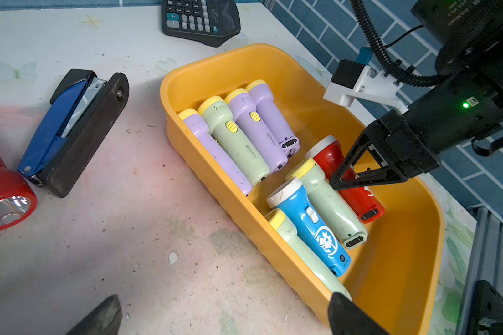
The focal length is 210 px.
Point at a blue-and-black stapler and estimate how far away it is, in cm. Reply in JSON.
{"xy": [74, 129], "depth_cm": 21.3}
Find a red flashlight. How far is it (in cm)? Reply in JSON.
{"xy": [361, 198], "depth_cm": 28.6}
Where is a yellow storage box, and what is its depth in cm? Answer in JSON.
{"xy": [255, 57], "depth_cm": 32.6}
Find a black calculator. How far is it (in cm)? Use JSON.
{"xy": [201, 19], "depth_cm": 40.2}
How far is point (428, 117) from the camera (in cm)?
20.8
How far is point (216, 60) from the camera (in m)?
0.28
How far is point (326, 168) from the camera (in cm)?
28.9
